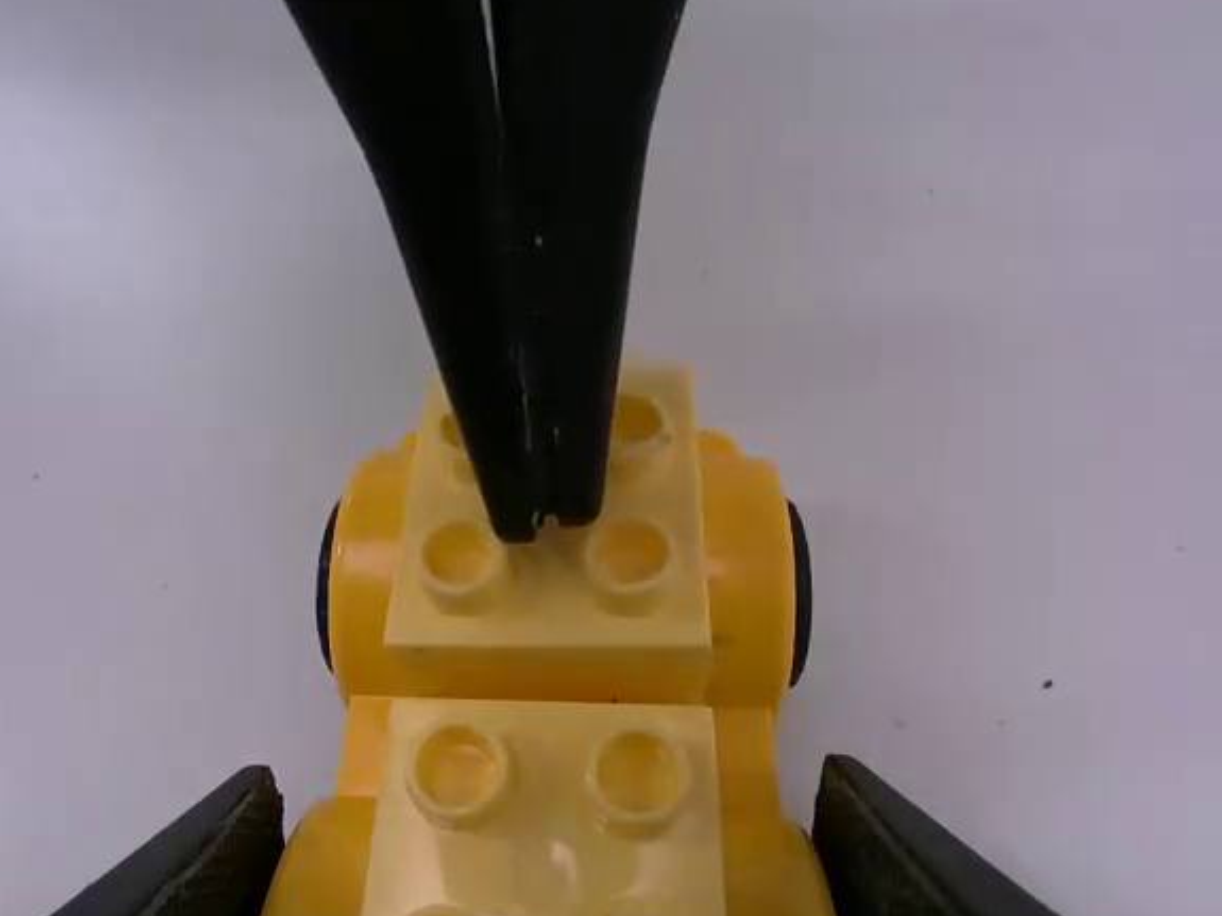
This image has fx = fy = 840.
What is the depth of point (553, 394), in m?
0.07
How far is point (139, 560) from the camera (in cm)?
13.6
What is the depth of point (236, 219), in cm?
18.1
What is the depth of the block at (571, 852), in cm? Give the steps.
Physical span ≈ 3.0 cm
Opposite edges: (370, 852), (721, 852)
Apparent span = 721 - 370 = 351 px
Depth = focal length · physical span / apparent span = 840 · 3.0 / 351 = 7.2 cm
